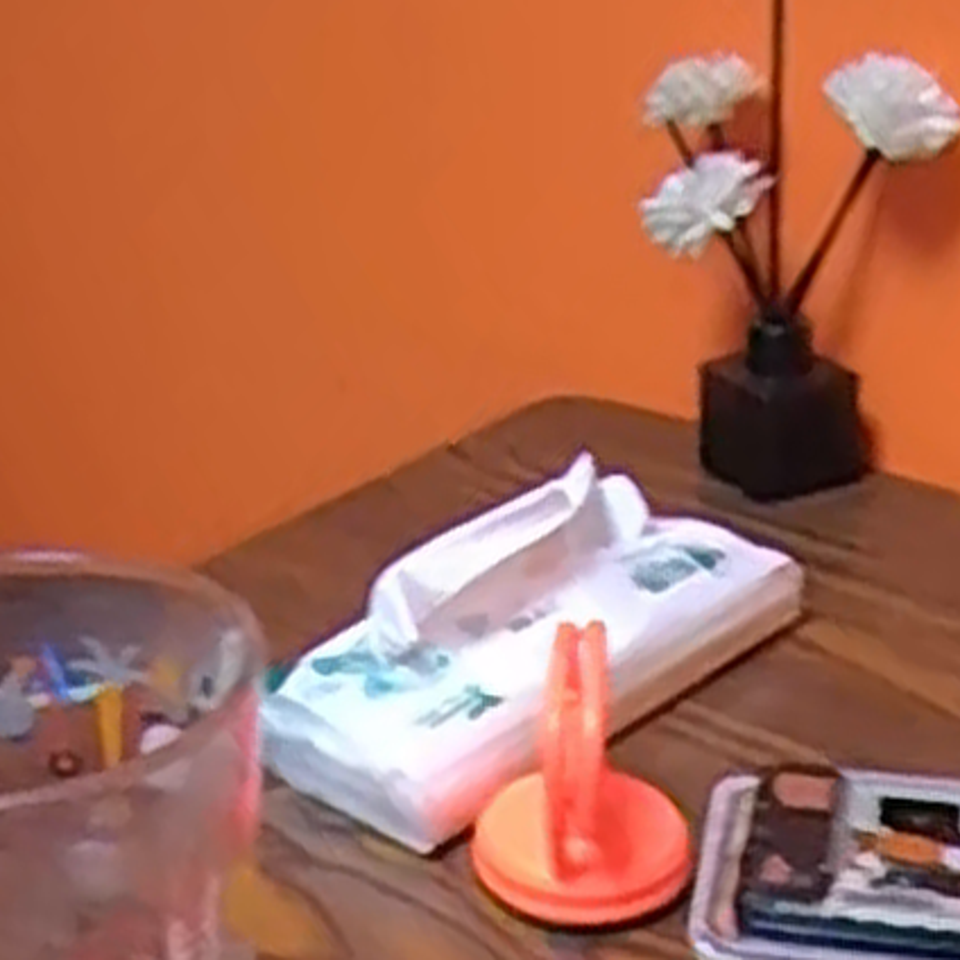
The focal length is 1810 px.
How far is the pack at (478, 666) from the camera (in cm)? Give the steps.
Endpoints: (294, 791), (713, 524)
Actual span ~ 15.0 cm
Span in pixels = sqrt((713 - 294)**2 + (791 - 524)**2) = 497 px
Distance = focal length * actual span / span in pixels = 1810 * 15.0 / 497 = 54.6 cm
